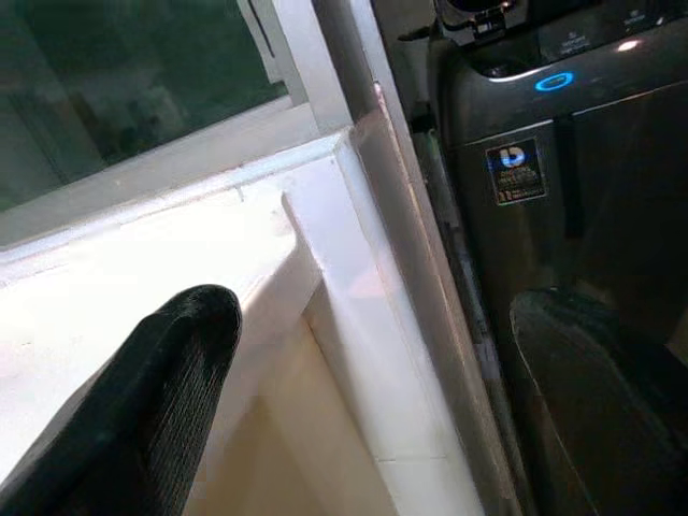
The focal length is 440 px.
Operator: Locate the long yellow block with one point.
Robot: no long yellow block visible
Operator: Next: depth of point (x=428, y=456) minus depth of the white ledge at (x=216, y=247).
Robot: roughly 51 mm
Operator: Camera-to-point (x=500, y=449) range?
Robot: roughly 531 mm
